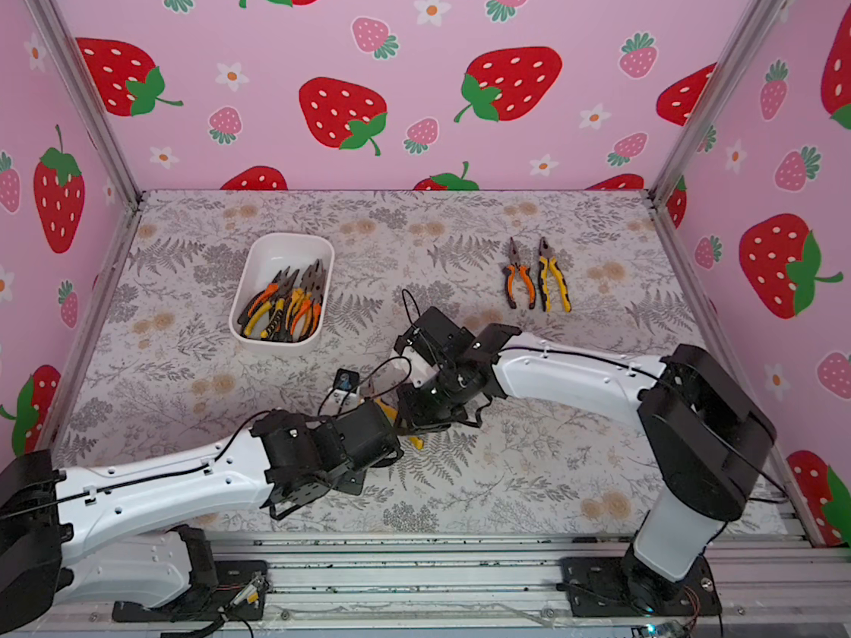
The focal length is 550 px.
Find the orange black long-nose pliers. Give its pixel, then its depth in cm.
(516, 266), 109.4 cm
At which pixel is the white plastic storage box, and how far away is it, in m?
(267, 255), 1.079 m
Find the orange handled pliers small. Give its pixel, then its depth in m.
(312, 304), 1.010 m
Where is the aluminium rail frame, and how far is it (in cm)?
(452, 602), 74.6 cm
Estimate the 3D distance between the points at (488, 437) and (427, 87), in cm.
64.9
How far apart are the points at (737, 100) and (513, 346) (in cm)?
77.1
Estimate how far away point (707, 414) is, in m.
0.518
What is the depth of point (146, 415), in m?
0.913
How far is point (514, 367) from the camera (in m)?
0.611
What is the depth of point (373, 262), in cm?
111.7
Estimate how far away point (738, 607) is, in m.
0.740
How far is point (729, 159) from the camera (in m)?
1.043
